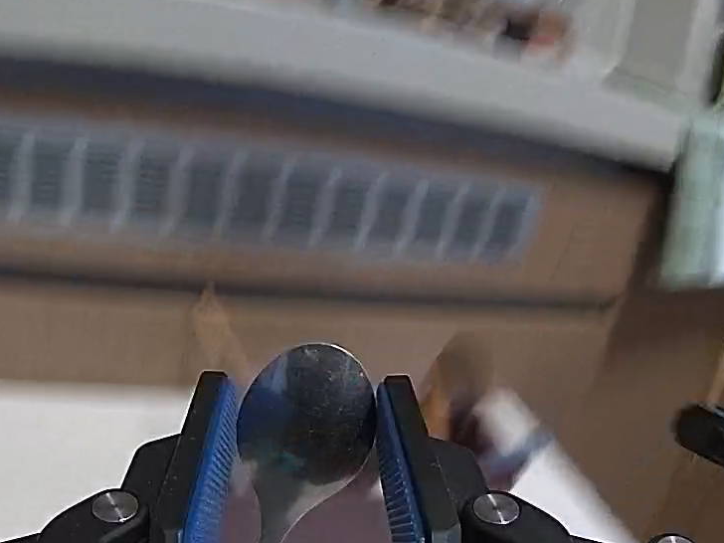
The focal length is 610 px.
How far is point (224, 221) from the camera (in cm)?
45.2
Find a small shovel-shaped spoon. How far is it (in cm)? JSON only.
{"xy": [307, 417], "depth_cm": 12.6}
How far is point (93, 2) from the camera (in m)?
0.347
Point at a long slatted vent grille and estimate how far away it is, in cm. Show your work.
Position in the image: (87, 179)
Edges: (175, 242), (184, 137)
Size in pixels = √((184 - 175)² + (242 - 137)²) = 105 px
Physical size ≈ 7.8 cm
Distance from the camera = focal length · physical size / size in pixels = 610 · 7.8 / 105 = 45.3 cm
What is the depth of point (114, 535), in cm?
7.2
